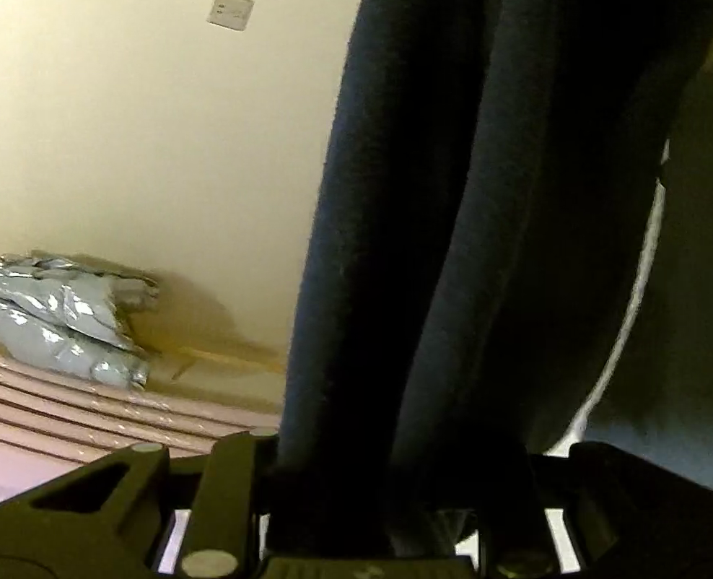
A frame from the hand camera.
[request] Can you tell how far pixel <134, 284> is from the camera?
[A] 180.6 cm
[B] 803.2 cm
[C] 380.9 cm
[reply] [A]
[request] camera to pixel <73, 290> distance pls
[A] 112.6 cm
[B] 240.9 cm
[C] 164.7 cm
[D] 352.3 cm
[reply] [C]
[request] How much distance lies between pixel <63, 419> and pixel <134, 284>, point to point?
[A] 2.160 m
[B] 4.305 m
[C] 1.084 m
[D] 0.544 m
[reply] [D]
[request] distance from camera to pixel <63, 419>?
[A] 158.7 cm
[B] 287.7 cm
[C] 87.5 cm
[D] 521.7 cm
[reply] [A]
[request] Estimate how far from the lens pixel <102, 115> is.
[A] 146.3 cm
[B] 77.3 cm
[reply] [A]
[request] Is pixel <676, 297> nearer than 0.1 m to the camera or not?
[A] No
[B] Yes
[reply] [A]
